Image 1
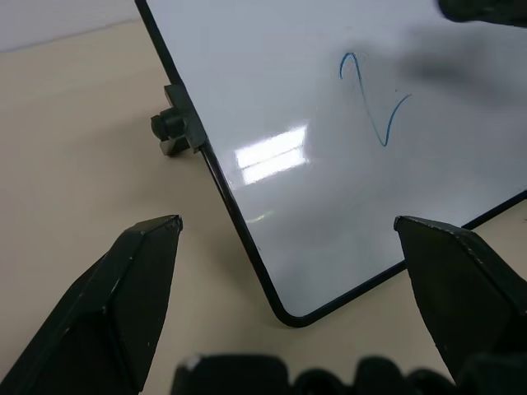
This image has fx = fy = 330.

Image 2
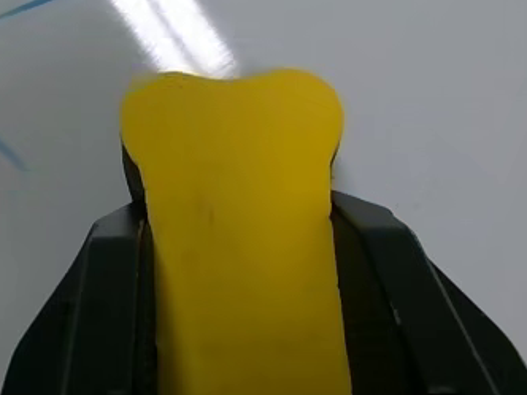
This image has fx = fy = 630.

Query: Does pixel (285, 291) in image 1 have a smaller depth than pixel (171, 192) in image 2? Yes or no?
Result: No
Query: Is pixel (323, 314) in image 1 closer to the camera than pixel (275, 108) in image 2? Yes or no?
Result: No
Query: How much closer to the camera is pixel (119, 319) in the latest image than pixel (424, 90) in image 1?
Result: 0.121 metres
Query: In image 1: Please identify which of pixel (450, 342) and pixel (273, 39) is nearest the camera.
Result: Pixel (450, 342)
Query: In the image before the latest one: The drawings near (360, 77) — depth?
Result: Roughly 0.181 metres
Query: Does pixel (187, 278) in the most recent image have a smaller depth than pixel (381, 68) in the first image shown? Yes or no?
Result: Yes
